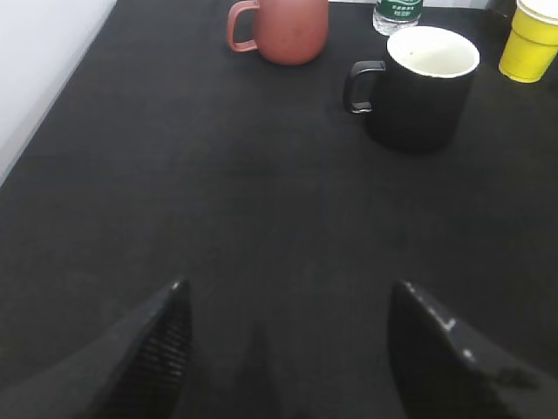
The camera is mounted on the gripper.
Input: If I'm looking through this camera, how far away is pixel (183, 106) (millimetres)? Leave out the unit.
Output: 447
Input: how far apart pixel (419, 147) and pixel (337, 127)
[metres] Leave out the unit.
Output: 0.081
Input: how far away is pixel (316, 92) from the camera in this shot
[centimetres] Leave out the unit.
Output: 47.1
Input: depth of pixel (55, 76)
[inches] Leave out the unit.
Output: 19.2
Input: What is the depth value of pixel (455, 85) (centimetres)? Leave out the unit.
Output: 36.9
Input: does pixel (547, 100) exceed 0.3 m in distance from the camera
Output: yep
